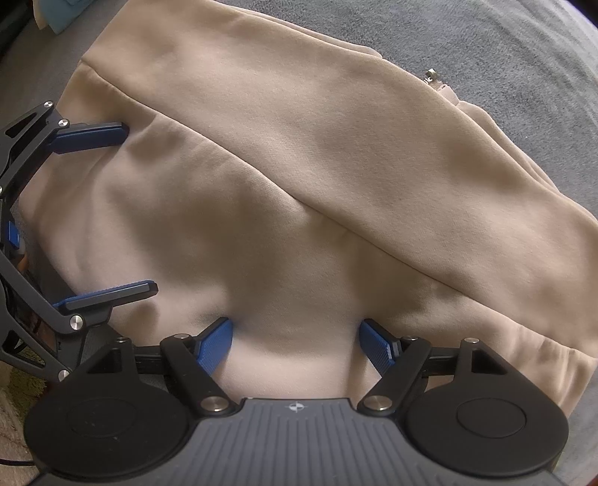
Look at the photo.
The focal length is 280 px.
line length the cream garment at (x=299, y=168) to the surface at (x=231, y=224) = 4.1 cm
range to the cream garment at (x=299, y=168) = 12.0 cm
the surface at (x=405, y=211) distance from viewpoint = 11.7 cm
the surface at (x=405, y=211) → the surface at (x=202, y=429) length = 11.2 cm
the surface at (x=262, y=77) distance to camera = 12.0 cm
